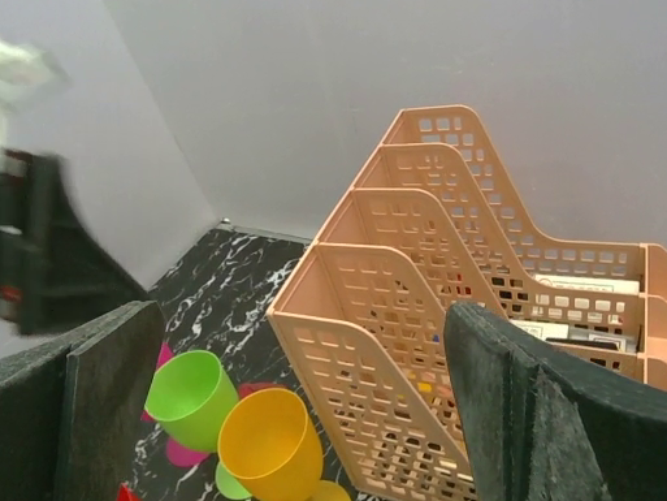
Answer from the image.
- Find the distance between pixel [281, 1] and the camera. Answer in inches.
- 26.4 in
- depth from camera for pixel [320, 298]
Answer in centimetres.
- 44.0 cm
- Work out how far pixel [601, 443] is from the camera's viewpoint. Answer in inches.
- 2.8 in
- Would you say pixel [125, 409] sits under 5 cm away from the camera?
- nope
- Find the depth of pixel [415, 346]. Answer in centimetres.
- 47.0 cm
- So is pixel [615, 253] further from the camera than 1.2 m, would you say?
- nope
